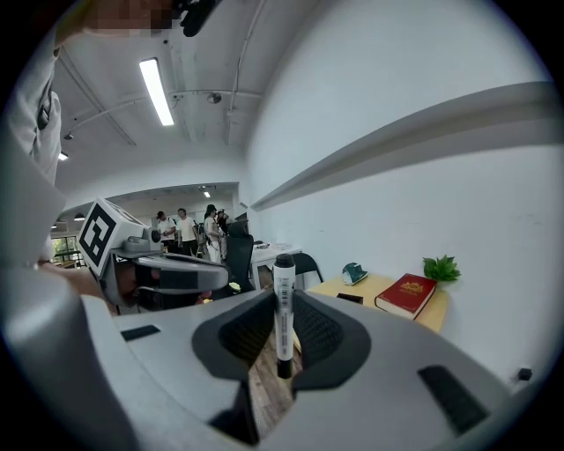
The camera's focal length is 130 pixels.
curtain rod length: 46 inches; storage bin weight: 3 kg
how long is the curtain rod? the curtain rod is 46 inches long.
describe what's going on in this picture a gripper is holding a marker upright in a white-walled room, with a table off to the right and some people standing in the background.
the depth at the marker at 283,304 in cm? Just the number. 10.6
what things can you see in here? there's a marker held in a gripper, a red book, a green plant, a table, some chairs, a few people and ceiling lights.
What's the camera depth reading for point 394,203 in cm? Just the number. 57.7
